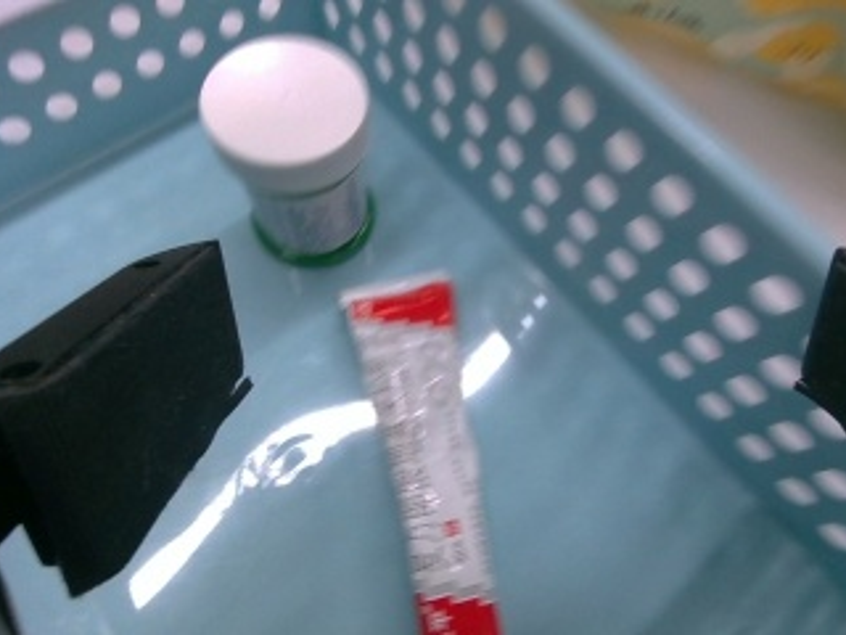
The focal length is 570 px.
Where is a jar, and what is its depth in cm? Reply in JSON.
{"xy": [292, 138], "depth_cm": 13.6}
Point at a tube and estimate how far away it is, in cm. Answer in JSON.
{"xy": [424, 448], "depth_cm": 15.2}
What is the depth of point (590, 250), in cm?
16.0
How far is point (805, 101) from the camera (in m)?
0.229
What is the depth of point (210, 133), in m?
0.136
